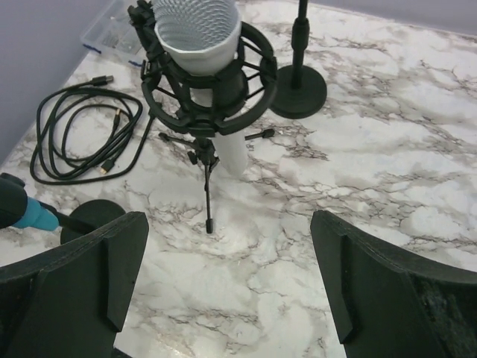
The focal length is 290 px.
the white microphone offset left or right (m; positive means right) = -0.015
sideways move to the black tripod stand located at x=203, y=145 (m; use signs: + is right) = -0.045
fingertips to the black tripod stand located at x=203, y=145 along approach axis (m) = 0.227
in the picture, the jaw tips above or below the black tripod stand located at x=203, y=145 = below
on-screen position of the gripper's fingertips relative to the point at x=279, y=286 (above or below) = above
